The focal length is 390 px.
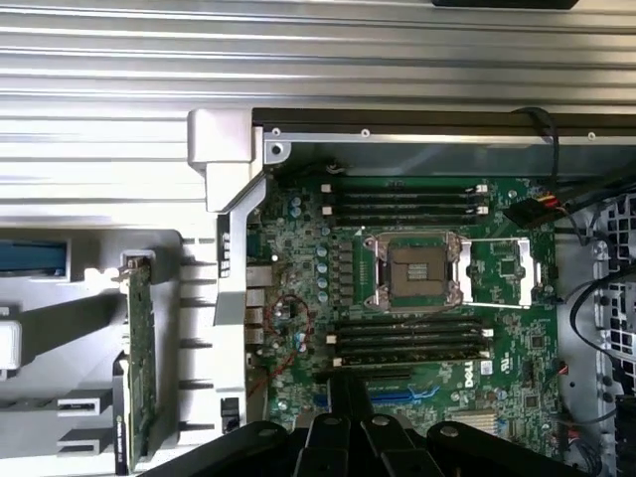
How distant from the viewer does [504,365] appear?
37.7 centimetres

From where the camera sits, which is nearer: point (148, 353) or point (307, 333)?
point (148, 353)

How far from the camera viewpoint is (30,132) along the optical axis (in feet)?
1.205

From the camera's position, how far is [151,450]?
0.328 m

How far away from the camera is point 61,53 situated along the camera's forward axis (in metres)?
0.370

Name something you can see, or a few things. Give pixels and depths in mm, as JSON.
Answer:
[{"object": "gpu", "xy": [140, 363], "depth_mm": 305}, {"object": "motherboard", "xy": [418, 328], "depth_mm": 368}]

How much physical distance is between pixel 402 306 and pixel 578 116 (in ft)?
0.682

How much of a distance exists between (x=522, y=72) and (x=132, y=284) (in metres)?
0.429

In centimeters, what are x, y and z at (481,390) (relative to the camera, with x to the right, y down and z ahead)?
(15.9, 14.2, 37.5)

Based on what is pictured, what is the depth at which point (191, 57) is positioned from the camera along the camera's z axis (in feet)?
1.247

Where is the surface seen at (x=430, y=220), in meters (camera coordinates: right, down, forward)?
(0.108, -0.022, 0.373)

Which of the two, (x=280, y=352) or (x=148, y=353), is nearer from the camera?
(x=148, y=353)

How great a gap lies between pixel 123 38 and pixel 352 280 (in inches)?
12.62

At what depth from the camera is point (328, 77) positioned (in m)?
0.391

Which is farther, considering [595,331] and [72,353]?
[595,331]

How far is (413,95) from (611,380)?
350 mm

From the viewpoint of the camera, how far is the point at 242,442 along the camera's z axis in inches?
3.76

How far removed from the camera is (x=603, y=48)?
1.378 feet
